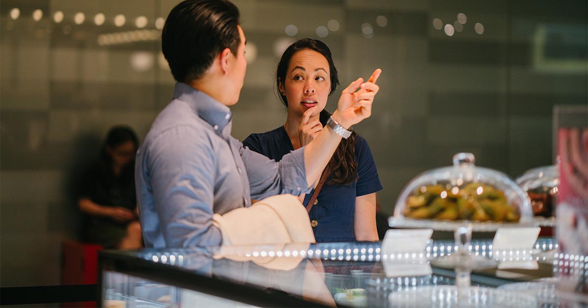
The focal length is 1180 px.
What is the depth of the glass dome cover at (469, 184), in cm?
238.3
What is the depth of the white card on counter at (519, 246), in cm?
280.4
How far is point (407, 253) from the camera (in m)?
2.660
